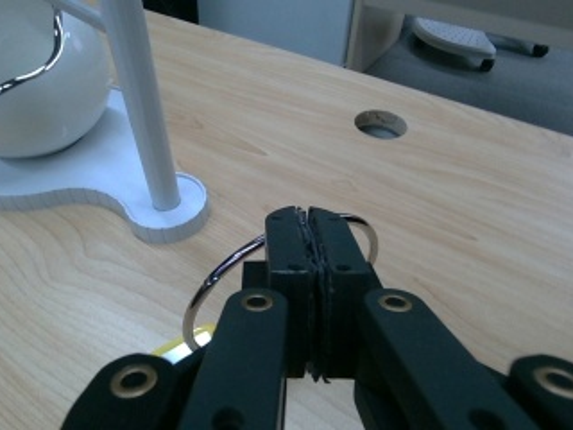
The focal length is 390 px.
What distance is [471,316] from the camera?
0.237m

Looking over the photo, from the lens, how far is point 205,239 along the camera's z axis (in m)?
0.269

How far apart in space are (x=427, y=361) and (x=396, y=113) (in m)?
0.368

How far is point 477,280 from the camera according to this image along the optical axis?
10.04 inches

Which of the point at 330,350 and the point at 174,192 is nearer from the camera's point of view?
the point at 330,350

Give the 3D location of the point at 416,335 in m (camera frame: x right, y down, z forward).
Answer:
(0.020, 0.019, 0.063)

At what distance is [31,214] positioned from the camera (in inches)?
10.97

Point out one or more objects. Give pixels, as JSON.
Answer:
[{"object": "thin silver metal key ring", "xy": [224, 269]}]

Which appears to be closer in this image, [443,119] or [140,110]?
[140,110]

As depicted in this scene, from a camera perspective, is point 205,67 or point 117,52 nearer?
point 117,52

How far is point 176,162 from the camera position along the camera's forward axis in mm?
327

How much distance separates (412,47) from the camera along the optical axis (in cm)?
191.0

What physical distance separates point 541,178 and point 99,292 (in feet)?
1.143

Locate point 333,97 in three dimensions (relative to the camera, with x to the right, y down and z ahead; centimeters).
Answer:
(4.9, -12.2, 40.8)

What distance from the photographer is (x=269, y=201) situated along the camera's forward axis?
298mm

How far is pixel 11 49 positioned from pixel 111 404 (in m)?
0.366

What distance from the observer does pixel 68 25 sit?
0.255m

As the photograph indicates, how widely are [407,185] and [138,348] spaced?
0.751ft
